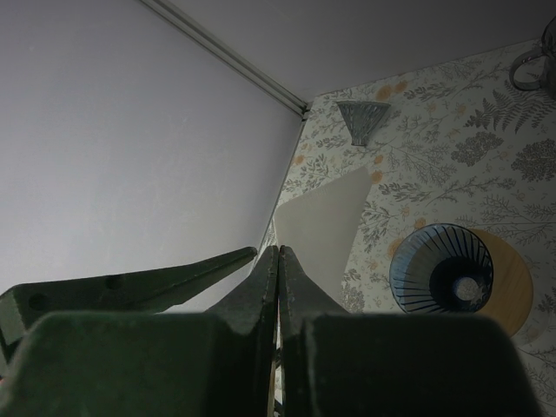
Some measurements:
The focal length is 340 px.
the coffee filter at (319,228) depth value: 6.0 in
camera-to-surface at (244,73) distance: 33.9 in
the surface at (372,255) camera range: 23.7 in
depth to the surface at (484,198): 19.4 in
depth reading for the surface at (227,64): 33.2 in
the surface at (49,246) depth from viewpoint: 26.1 in
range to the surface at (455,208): 20.4 in
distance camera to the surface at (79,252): 27.4 in
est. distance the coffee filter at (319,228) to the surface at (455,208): 17.5 in
